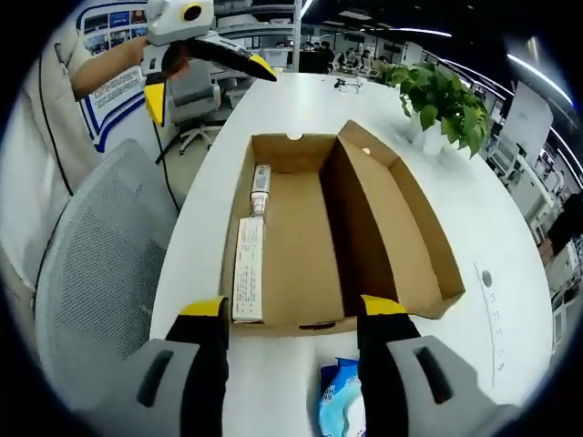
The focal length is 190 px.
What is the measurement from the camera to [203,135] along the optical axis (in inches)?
70.65

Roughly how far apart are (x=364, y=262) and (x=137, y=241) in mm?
345

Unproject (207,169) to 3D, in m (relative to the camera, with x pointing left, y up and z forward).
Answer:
(0.186, 0.100, 0.384)

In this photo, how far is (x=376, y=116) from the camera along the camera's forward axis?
0.646 metres

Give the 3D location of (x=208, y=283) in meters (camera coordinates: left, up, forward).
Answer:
(0.114, -0.093, 0.231)

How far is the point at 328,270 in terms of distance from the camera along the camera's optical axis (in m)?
0.248

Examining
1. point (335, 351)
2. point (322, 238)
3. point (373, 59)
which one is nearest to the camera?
point (335, 351)

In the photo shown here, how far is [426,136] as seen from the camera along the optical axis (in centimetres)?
44.8

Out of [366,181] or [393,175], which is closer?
[366,181]

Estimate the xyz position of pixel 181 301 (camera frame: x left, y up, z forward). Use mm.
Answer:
(150, -118, 210)

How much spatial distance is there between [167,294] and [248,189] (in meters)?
0.198

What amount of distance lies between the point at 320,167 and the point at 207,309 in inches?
13.08

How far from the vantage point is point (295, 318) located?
207mm

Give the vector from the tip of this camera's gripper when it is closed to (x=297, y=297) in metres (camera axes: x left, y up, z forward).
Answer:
(0.005, -0.047, 0.097)

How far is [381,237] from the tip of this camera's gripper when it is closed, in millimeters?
101

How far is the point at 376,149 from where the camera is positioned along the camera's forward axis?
34.2 cm

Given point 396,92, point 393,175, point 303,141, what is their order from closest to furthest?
point 303,141, point 393,175, point 396,92

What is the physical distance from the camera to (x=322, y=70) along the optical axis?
6.974 ft

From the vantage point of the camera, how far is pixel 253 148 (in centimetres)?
32.3

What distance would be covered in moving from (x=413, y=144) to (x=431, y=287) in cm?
50.1

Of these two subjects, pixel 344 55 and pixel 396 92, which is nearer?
pixel 396 92

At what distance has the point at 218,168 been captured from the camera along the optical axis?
387mm

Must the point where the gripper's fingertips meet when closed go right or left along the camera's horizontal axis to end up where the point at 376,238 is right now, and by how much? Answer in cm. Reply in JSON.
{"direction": "right", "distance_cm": 7.8}

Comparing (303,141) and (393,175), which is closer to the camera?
(303,141)

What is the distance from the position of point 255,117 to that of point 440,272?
2.090 ft

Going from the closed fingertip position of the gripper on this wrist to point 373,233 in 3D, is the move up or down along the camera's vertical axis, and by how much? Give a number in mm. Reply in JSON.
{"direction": "up", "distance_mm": 35}

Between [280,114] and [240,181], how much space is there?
0.461 meters
